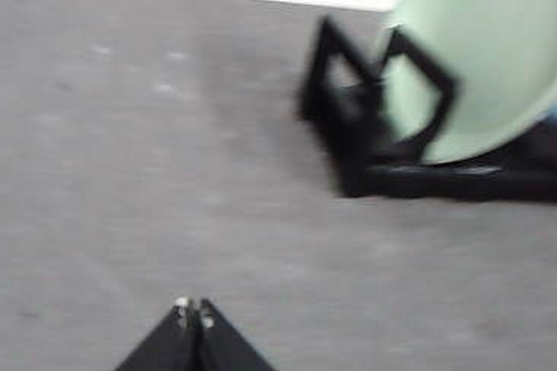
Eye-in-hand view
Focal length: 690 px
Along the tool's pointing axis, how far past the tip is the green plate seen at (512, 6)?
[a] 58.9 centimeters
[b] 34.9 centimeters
[b] 34.9 centimeters
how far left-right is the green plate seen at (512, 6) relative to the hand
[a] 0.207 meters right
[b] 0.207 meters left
[a] 0.207 meters right
